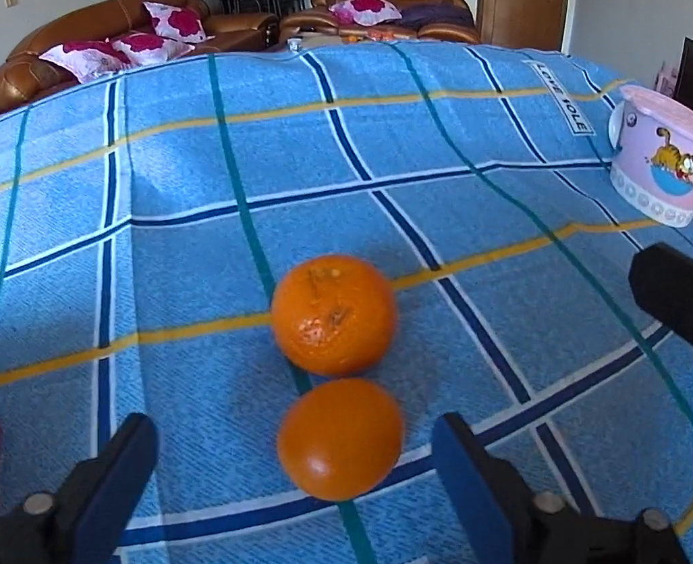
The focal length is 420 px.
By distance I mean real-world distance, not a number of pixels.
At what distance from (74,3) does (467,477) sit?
10.321 feet

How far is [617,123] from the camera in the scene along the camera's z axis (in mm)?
294

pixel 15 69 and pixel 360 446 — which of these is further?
pixel 15 69

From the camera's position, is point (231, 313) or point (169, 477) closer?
point (169, 477)

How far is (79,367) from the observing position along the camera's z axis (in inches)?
5.67

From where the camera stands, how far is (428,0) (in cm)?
287.4

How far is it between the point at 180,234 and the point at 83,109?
154 millimetres

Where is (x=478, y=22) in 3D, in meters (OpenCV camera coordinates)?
(1.339, -2.484, 3.265)

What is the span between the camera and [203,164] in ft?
0.759

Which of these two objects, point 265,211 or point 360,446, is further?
point 265,211

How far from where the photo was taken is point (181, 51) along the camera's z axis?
2055 millimetres

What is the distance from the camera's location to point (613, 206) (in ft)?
0.849

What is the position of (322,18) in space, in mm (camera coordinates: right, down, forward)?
(-115, -2031, 2713)

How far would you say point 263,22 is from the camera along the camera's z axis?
272.4 cm

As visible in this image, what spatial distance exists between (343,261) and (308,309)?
24mm

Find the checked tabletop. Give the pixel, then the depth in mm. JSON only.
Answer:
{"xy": [184, 225], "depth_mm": 205}

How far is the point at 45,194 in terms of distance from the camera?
213 mm

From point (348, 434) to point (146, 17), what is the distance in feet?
10.140
